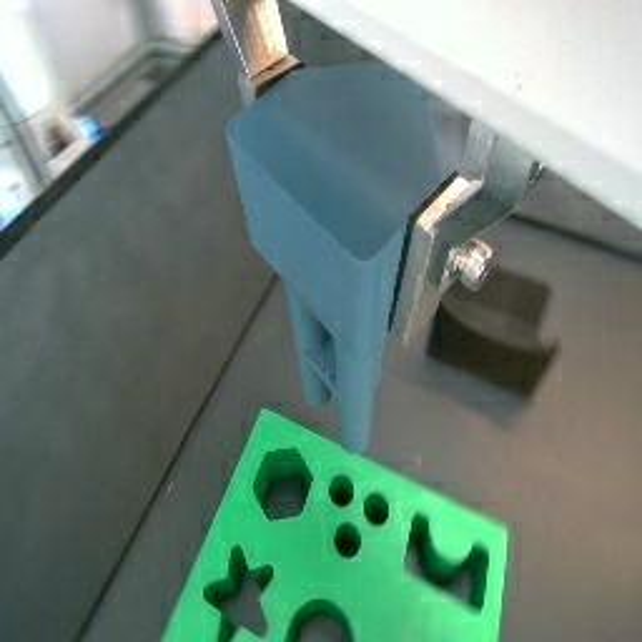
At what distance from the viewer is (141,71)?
35.64 inches

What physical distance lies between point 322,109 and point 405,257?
51 millimetres

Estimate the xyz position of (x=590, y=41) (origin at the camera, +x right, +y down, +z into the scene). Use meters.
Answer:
(0.041, -0.031, 0.058)

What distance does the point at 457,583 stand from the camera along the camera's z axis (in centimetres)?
34.5

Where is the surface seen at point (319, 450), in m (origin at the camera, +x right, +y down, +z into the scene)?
(0.006, 0.087, 0.360)

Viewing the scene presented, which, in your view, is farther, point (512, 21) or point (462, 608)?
point (462, 608)

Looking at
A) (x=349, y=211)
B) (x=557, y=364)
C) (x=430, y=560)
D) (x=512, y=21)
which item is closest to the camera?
(x=512, y=21)

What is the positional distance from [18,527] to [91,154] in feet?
0.880

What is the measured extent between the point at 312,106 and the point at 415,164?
1.57 inches

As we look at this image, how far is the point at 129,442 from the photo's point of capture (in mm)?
382

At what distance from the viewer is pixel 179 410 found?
16.49 inches

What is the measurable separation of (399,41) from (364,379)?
0.115 m

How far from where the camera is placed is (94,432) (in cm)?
36.3

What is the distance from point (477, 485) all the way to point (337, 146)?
343 millimetres

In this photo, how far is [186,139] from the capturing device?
46.1 cm

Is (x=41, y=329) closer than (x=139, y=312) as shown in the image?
Yes

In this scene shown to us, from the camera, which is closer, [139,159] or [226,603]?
[226,603]

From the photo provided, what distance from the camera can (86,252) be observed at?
37.6 centimetres

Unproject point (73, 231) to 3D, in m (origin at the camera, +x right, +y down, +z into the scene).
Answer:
(-0.228, -0.066, 0.371)

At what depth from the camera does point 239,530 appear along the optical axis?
0.329m

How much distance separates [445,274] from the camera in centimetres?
11.7

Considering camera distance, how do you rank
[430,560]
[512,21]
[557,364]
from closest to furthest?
[512,21]
[430,560]
[557,364]

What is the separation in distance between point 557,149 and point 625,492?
0.433 metres
